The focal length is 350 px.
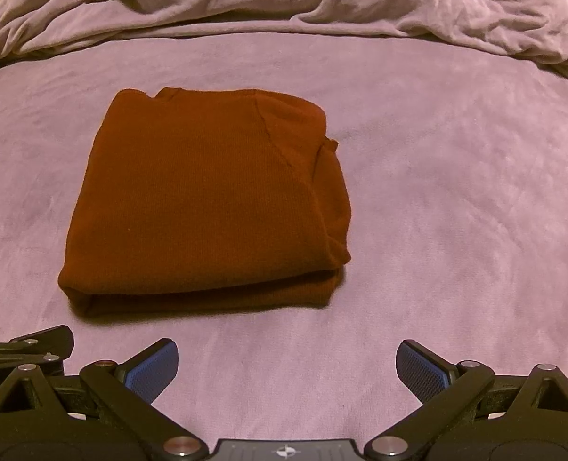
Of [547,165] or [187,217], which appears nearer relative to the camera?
[187,217]

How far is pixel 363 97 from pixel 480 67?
248mm

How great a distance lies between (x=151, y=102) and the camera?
35.5 centimetres

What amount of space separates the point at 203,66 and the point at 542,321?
51.6 centimetres

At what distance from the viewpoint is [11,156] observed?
15.00 inches

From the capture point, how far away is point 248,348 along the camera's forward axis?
241 mm

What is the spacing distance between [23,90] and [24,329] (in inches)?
19.51

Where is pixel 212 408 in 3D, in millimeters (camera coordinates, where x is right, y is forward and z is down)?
(-50, 216, 122)

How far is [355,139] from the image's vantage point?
365 mm

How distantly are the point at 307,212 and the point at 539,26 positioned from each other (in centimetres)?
65.3

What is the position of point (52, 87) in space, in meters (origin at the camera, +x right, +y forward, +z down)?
(-0.394, 0.472, -0.256)

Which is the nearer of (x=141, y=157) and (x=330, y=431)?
(x=330, y=431)

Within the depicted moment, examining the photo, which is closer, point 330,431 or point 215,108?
point 330,431

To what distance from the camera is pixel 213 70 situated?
0.45 m

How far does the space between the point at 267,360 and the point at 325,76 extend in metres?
0.36

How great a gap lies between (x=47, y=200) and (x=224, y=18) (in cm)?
42.0

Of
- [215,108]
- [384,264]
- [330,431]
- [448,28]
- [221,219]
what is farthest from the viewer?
[448,28]

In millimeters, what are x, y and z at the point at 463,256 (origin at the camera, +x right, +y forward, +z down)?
(158, 282, 20)

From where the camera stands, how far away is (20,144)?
0.39m

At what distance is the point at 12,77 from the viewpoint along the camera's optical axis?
0.52 meters

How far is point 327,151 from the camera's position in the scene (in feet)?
1.01

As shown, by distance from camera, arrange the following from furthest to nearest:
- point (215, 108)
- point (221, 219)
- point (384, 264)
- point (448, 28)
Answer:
point (448, 28) > point (215, 108) > point (384, 264) > point (221, 219)

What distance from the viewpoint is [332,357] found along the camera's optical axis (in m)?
0.24
